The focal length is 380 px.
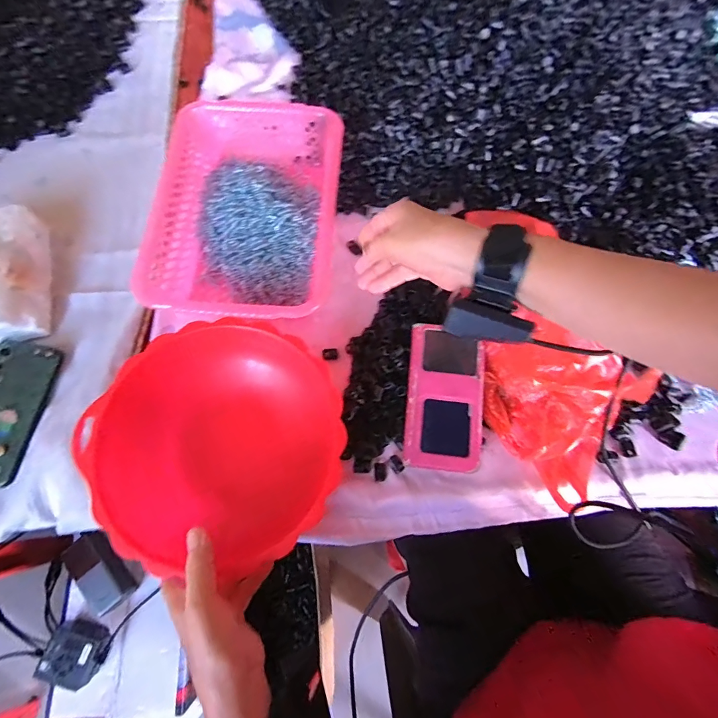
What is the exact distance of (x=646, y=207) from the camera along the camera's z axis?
513mm

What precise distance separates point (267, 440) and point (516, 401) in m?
0.29

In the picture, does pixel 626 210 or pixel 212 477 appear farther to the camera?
pixel 626 210

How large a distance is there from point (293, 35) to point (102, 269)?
507 mm

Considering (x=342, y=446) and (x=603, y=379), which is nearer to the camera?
(x=342, y=446)

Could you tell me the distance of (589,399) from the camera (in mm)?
412

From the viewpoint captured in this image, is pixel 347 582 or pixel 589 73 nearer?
pixel 589 73

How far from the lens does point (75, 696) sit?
2.022 ft

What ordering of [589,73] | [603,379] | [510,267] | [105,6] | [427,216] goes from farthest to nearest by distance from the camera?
1. [105,6]
2. [589,73]
3. [603,379]
4. [427,216]
5. [510,267]

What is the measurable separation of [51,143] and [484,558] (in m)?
0.89

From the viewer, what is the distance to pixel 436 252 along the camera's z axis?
0.31 meters

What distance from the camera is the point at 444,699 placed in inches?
17.58

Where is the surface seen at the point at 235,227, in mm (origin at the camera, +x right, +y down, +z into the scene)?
(-160, -170, 497)

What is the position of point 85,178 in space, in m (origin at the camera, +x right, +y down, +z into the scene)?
(-0.403, -0.265, 0.564)

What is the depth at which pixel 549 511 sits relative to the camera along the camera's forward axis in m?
0.44

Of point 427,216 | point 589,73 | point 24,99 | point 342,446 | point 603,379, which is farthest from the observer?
point 24,99

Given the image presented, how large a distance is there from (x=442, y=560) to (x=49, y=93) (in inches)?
35.71

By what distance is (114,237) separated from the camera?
1.755 feet

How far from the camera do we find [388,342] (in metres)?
0.45

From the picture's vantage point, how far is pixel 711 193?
0.49 m

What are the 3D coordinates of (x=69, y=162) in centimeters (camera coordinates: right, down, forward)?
(-43.1, -29.2, 57.1)

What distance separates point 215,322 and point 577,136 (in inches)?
20.79

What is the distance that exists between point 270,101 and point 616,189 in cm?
53.1
